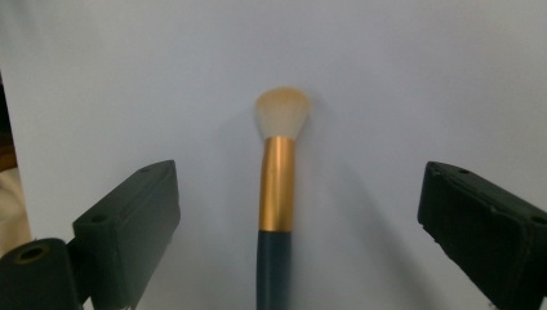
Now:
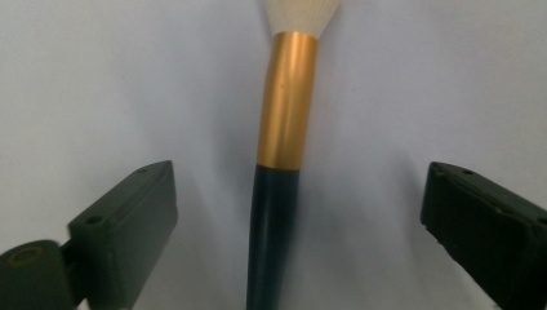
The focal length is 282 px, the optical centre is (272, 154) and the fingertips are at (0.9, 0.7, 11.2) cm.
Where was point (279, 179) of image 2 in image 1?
[276, 241]
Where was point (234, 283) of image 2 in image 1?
out of view
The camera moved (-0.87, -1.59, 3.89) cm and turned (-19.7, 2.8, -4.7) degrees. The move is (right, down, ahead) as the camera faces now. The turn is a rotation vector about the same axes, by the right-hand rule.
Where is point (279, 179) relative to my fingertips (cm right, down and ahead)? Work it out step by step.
In image 1: (276, 241)
Lens distortion: small
Corrected for the turn = (276, 241) rotated by (19.7, -2.8, 4.7) degrees = (259, 141)
Parallax in y = 141 - 179 = -38 px
Pixels from centre = 141 - 154 = -13 px
Depth = (focal length · move down - pixels from centre · move ahead) / parallax = (282 · (-1.59) - (-13) · 3.89) / (-38) = (-448.38 - (-50.57)) / (-38) = -397.81 / (-38) = 10.5 cm
Right of the camera = (x - centre x) · depth / focal length = (279 - 272) · 10.5 / 282 = 0.3 cm
Down from the camera = (y - centre y) · depth / focal length = (179 - 154) · 10.5 / 282 = 0.9 cm
From the fingertips = (right, down, depth) - fingertips = (0.3, 0.9, 10.5) - (0.9, 0.7, 11.2) = (-0.6, 0.2, -0.7) cm
Between the fingers? yes
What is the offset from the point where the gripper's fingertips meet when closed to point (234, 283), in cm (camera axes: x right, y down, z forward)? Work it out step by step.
In image 1: out of view, so can't triangulate
Estimated depth ≈ 12.1 cm
Right of the camera = (x - centre x) · depth / focal length = (234 - 272) · 12.1 / 282 = -1.6 cm
Down from the camera = (y - centre y) · depth / focal length = (283 - 154) · 12.1 / 282 = 5.5 cm
From the fingertips = (right, down, depth) - fingertips = (-1.6, 5.5, 12.1) - (0.9, 0.7, 11.2) = (-2.5, 4.8, 0.9) cm
Between the fingers? no
